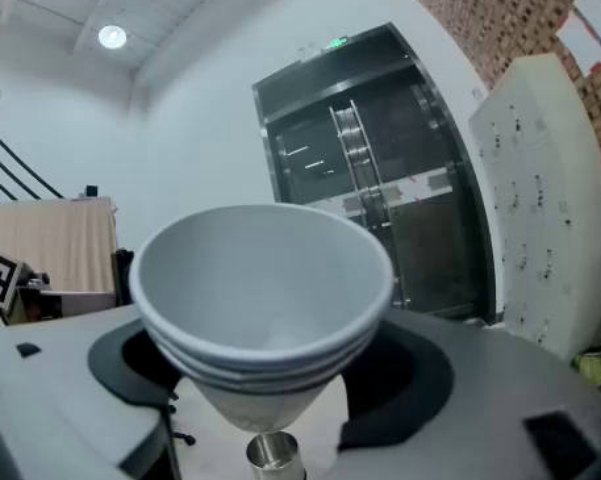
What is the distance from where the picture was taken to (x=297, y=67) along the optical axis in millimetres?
1769

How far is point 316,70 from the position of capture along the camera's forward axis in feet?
5.789

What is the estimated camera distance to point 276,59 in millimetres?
1870

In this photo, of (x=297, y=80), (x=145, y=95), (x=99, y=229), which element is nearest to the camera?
(x=99, y=229)

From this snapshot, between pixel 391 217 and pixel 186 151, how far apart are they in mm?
2960

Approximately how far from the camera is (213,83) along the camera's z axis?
7.353 feet

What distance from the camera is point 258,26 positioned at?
1.866 m

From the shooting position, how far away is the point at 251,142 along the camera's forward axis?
6.973ft

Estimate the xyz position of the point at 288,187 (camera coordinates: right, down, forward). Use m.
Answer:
(-0.125, -0.592, 2.188)

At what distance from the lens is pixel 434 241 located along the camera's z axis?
1760 millimetres

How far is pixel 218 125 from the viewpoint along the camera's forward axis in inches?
89.40

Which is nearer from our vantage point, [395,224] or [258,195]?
[395,224]

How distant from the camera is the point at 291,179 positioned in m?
2.172

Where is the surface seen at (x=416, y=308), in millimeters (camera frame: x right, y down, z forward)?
(1135, 689, 1877)

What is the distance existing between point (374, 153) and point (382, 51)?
1.149 m

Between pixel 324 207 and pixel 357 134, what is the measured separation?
2.726 ft

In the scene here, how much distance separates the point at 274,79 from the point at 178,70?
2525 mm

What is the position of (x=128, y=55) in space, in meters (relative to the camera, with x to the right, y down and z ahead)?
(-4.067, -4.367, 2.359)

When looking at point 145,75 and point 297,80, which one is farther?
point 145,75

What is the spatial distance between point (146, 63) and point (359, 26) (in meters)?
5.371

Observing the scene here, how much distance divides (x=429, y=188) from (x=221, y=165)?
2.390 metres

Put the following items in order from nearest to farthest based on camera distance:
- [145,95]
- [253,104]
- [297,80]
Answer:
[297,80] < [253,104] < [145,95]

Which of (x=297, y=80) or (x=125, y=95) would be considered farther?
(x=125, y=95)
